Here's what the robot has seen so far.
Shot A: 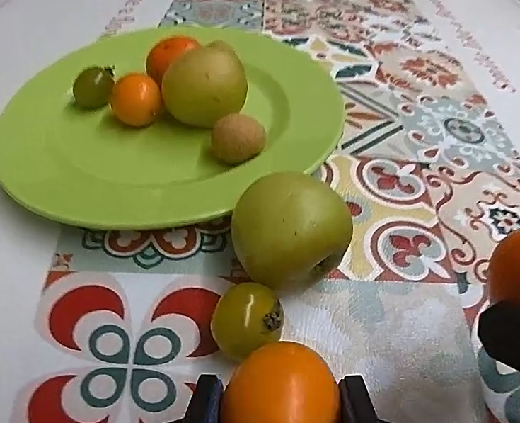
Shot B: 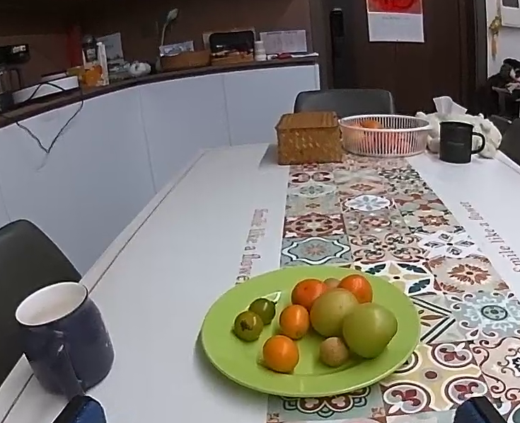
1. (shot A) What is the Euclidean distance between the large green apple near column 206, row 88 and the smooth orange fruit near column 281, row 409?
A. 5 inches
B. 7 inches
B
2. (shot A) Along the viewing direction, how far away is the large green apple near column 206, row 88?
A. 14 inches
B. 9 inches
B
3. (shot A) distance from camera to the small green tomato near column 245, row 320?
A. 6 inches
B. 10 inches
A
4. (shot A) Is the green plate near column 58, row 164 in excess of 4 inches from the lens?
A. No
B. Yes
B
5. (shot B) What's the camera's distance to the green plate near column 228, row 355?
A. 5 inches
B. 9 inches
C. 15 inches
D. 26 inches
C
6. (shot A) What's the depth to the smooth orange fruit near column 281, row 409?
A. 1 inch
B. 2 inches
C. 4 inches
C
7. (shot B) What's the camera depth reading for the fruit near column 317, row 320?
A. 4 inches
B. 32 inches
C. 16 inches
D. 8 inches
C
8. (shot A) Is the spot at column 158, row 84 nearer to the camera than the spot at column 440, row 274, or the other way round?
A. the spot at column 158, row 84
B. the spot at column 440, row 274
B
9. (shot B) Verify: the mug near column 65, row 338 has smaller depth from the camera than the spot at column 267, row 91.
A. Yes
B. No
A
